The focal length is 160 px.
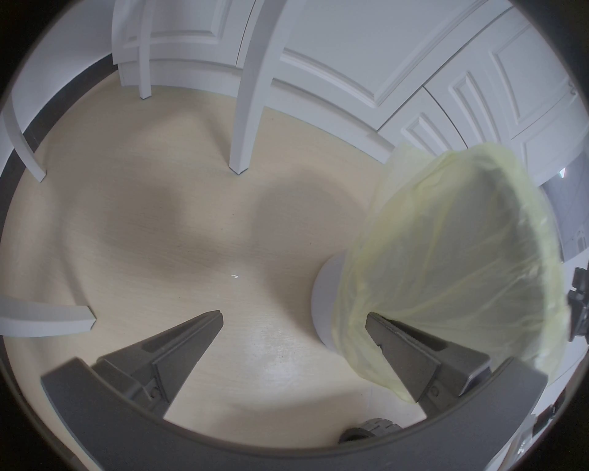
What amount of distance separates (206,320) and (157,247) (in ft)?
0.534

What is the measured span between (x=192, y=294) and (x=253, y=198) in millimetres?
166

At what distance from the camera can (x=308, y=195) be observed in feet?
0.971

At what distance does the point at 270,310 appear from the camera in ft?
0.672

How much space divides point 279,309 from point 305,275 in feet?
0.211

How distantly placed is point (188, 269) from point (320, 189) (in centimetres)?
27.2

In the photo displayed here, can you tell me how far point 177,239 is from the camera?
186 millimetres

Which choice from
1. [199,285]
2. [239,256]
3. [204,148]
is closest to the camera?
[199,285]

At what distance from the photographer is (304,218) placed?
0.276 meters

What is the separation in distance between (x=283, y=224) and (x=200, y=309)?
0.171 m

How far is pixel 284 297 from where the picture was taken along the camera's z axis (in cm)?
21.8

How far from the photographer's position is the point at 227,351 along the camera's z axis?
0.546ft

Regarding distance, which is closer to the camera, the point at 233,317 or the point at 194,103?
the point at 233,317

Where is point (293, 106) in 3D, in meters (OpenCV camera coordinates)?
(-0.001, -0.340, 0.348)

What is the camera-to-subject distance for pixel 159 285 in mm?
159

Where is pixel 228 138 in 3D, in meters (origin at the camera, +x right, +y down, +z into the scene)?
(-0.129, -0.192, 0.270)

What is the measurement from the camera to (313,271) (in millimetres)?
249

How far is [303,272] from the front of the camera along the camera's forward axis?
242 millimetres

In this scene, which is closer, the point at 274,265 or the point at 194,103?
the point at 274,265

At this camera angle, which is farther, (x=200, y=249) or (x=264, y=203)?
(x=264, y=203)

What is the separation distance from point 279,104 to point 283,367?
21.76 inches

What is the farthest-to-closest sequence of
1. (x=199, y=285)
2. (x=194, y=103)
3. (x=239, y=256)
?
(x=194, y=103) → (x=239, y=256) → (x=199, y=285)

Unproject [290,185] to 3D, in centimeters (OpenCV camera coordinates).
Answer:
(-0.6, -9.4, 28.8)
